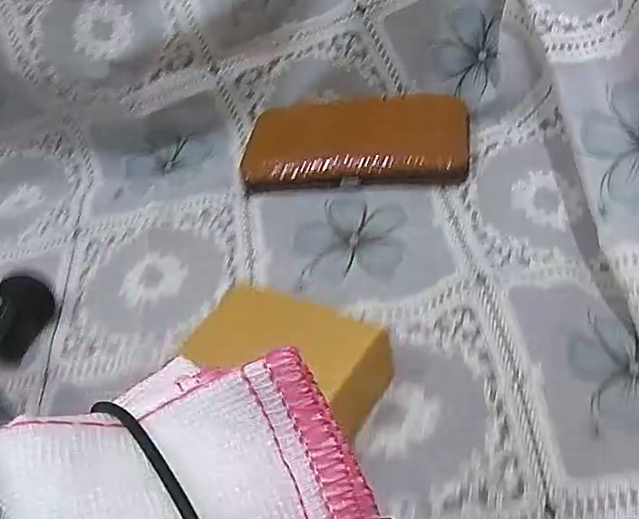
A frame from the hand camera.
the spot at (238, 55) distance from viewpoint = 47.2 cm
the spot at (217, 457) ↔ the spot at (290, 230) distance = 30.2 cm
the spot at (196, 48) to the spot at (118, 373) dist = 24.1 cm
